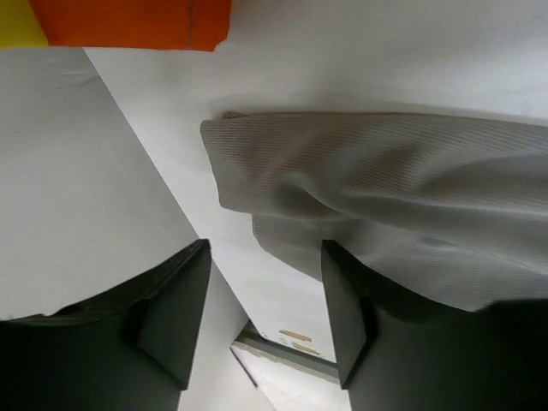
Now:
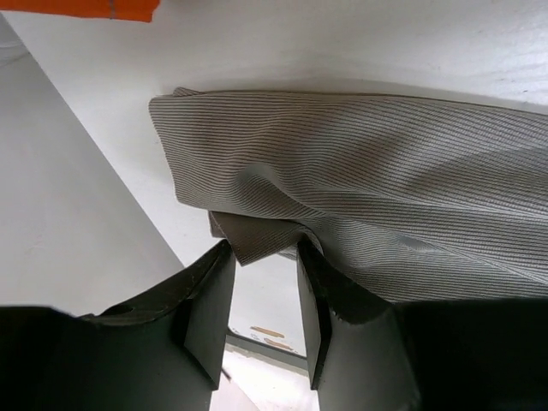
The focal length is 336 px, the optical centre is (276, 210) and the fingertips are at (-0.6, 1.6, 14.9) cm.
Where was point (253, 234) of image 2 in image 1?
[286, 234]
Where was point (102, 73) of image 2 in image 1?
[162, 96]
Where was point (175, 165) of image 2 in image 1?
[220, 176]
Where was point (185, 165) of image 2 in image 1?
[228, 176]
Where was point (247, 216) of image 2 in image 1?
[282, 218]
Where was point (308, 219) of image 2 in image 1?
[336, 219]
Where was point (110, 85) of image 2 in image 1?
[168, 107]
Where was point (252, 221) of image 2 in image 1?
[286, 223]
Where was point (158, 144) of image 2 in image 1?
[206, 158]
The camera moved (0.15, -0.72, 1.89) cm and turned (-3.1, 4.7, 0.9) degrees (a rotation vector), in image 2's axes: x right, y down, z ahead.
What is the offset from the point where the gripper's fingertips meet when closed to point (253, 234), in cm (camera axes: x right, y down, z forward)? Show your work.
Match in image 1: (286, 234)
Lens distortion: small
With the camera's turn undone = (286, 234) rotated by (3.1, -4.7, -0.9) degrees = (259, 216)
Disparity in y = 216 - 234 = -18 px
Pixels from centre = 216 - 210 = 6 px
Depth = (focal length * move down - pixels from centre * move ahead) / disparity = (336 * (-0.72) - 6 * 1.89) / (-18) = (-241.92 - 11.34) / (-18) = -253.26 / (-18) = 14.1 cm
Right of the camera = (x - centre x) * depth / focal length = (253 - 276) * 14.1 / 336 = -1.0 cm
Down from the camera = (y - centre y) * depth / focal length = (234 - 210) * 14.1 / 336 = 1.0 cm
Offset = (right, down, depth) - fingertips = (-1.0, 1.0, 14.1) - (-0.6, 1.6, 14.9) = (-0.4, -0.6, -0.8) cm
Would closing now pinch that exact spot? maybe
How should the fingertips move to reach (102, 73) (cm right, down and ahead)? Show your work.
Match in image 1: (162, 96)
Lens distortion: small
With the camera's turn undone = (162, 96) rotated by (3.1, -4.7, -0.9) degrees = (126, 73)
Disparity in x = 126 - 102 = 24 px
Pixels from centre = 126 - 276 = -150 px
Depth = (focal length * move right - pixels from centre * move ahead) / disparity = (336 * 0.15 - (-150) * 1.89) / 24 = (50.4 - (-283.5)) / 24 = 333.9 / 24 = 13.9 cm
Right of the camera = (x - centre x) * depth / focal length = (102 - 276) * 13.9 / 336 = -7.2 cm
Down from the camera = (y - centre y) * depth / focal length = (73 - 210) * 13.9 / 336 = -5.7 cm
Offset = (right, down, depth) - fingertips = (-7.2, -5.7, 13.9) - (-0.6, 1.6, 14.9) = (-6.6, -7.3, -1.0) cm
Would closing now pinch that exact spot? no
